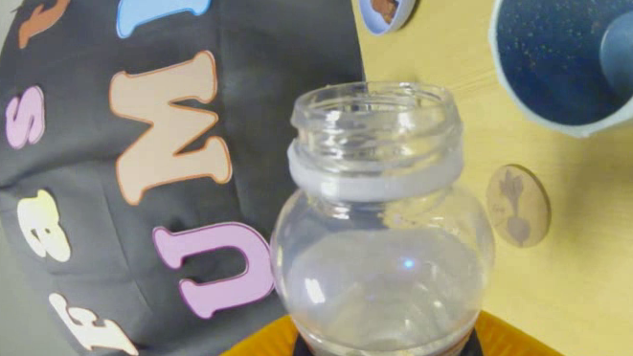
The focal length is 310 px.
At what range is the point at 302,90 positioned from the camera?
0.712 meters

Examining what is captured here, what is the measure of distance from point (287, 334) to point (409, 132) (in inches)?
4.05

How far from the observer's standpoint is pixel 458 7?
26.6cm

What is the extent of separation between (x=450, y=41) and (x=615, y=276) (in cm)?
32.1

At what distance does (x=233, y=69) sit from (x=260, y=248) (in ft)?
1.629

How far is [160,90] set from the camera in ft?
2.219

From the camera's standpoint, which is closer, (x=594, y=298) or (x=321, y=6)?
(x=594, y=298)

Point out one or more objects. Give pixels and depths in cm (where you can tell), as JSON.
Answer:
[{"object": "bottle", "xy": [381, 251], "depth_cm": 7.5}, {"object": "coaster", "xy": [517, 204], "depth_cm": 24.2}, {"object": "cup", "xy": [585, 45]}]

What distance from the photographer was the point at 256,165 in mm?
731

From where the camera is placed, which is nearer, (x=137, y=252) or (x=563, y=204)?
(x=563, y=204)

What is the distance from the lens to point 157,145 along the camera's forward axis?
694mm

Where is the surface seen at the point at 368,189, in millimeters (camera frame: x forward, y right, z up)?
(68, 11, -3)

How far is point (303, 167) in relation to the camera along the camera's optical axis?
76mm

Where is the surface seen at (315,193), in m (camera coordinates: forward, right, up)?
(0.077, 0.000, -0.004)

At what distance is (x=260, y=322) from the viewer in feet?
2.600

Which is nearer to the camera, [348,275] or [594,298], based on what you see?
[348,275]

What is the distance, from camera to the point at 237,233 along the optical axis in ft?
2.449

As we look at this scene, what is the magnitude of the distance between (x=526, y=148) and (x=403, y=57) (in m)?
0.271
